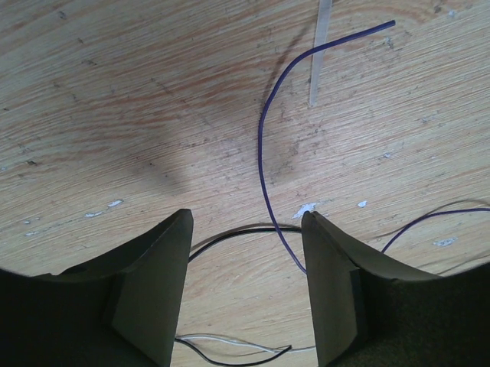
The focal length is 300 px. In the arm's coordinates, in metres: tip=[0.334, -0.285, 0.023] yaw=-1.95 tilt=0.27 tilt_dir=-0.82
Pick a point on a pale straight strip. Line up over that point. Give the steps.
Pale straight strip: pixel (317, 61)
Spot straight below the gripper: (230, 196)
Gap right in the image: about 0.037 m
Gap up in the image: about 0.071 m
Image right, in the arm's axes = (cos(yaw), sin(yaw)) = (cos(-1.95), sin(-1.95)) = (-0.370, -0.929)
Image up, in the arm's axes = (-sin(yaw), cos(yaw)) = (0.929, -0.370)
Move = gap right * image right + gap up * image up = 0.037 * (-0.370, -0.929) + 0.071 * (0.929, -0.370) = (0.052, -0.061) m
New position = tip + move = (0.334, -0.285) + (0.052, -0.061) = (0.386, -0.346) m
Length of the move = sqrt(0.052^2 + (-0.061)^2) = 0.080 m
Lined up before the move (within 0.02 m)? 0.080 >= 0.02, so no
